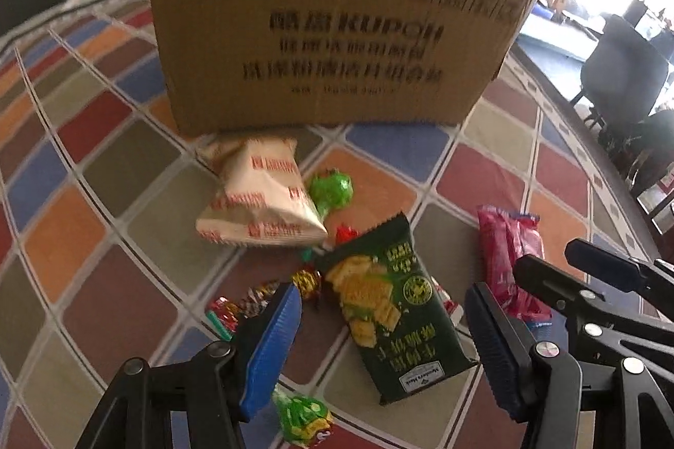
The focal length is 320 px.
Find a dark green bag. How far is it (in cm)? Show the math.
Location: (401, 329)
Endpoints: (350, 331), (435, 290)
Apparent size = sqrt((435 - 350)**2 + (331 - 290)**2) = 94 px
True size ~ 4.5 cm
Depth = focal length * true size / apparent size = 320 * 4.5 / 94 = 15.3 cm
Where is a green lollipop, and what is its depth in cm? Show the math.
Location: (330, 187)
Endpoints: (323, 171), (339, 208)
Apparent size = sqrt((339 - 323)**2 + (208 - 171)**2) = 40 px
True size ~ 2.3 cm
Depth = focal length * true size / apparent size = 320 * 2.3 / 40 = 18.4 cm
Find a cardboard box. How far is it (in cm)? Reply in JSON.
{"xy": [293, 11], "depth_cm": 13.7}
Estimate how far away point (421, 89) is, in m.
0.215
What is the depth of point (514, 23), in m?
0.171
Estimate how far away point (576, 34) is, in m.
2.140
